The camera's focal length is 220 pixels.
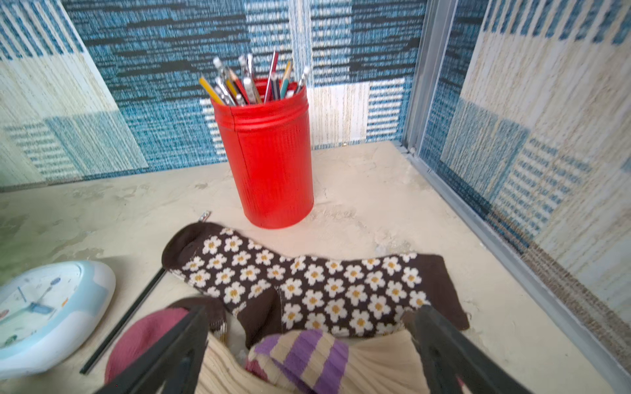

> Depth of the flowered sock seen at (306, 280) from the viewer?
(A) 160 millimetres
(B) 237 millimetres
(B)
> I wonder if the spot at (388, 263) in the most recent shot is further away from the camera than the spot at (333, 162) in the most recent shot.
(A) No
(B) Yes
(A)
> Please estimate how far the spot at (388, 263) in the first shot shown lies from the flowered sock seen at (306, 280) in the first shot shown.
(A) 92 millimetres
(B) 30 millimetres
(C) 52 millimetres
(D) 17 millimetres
(A)
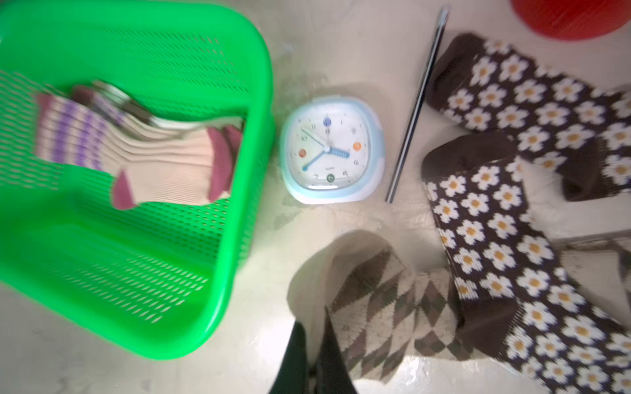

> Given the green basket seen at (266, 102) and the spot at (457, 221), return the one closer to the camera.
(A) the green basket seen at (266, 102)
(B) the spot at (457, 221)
(A)
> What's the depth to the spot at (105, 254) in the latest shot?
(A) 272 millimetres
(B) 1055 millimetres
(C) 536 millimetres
(A)
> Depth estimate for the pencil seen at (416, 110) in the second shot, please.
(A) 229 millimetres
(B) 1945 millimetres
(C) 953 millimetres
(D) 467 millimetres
(A)
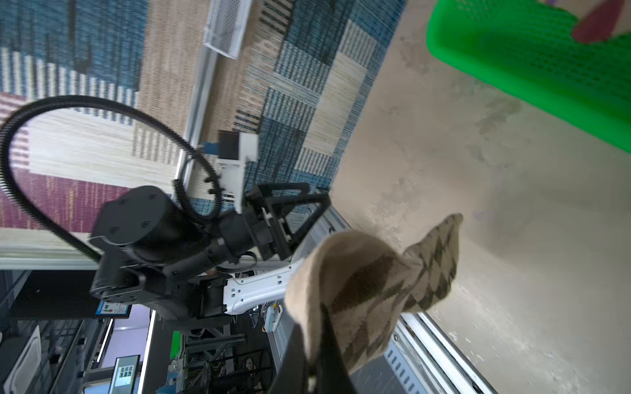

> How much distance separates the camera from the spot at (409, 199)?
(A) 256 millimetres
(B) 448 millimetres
(B)
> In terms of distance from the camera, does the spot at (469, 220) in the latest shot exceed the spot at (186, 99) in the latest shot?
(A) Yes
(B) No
(B)
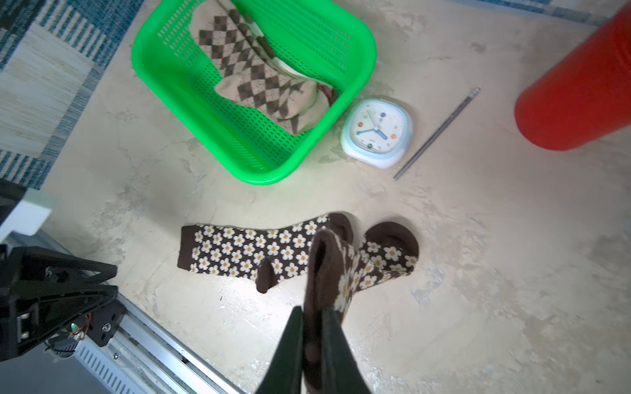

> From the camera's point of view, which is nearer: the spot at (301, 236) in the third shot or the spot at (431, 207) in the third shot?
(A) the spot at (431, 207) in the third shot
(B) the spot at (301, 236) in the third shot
(B)
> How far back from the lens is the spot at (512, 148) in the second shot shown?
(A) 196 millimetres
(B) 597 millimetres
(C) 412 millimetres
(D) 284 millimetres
(A)
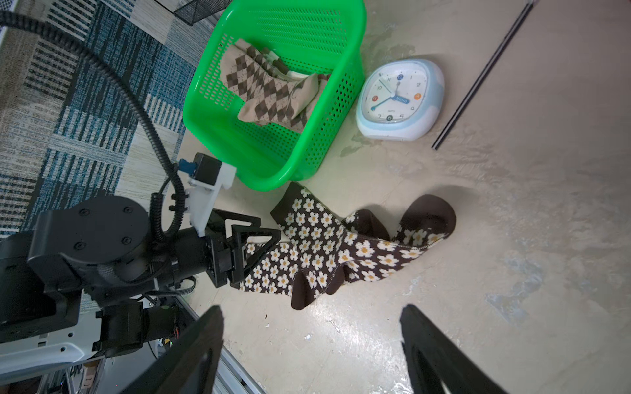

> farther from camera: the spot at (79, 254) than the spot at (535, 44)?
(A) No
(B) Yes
(A)
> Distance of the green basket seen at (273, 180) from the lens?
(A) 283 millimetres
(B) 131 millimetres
(A)
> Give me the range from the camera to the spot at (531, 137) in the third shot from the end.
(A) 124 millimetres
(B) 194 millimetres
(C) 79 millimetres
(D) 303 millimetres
(D)
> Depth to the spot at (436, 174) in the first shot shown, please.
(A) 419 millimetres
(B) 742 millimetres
(A)
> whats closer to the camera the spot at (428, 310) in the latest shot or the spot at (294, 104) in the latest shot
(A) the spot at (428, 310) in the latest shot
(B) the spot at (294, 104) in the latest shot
(A)
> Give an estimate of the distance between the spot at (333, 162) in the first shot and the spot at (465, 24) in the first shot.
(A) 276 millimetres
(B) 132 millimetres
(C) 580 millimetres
(A)
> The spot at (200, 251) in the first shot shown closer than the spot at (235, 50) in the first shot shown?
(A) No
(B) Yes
(B)
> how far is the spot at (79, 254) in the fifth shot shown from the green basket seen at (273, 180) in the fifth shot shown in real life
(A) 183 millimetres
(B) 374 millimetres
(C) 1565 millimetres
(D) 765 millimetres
(A)
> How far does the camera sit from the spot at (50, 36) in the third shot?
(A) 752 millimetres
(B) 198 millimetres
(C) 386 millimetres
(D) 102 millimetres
(C)
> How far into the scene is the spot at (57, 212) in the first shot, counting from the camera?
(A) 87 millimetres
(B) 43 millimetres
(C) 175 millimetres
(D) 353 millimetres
(D)
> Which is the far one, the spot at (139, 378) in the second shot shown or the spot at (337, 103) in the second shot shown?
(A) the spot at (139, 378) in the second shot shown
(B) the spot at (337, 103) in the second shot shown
(A)
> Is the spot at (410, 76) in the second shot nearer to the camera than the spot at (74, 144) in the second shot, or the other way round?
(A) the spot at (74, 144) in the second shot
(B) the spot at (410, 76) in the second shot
(B)
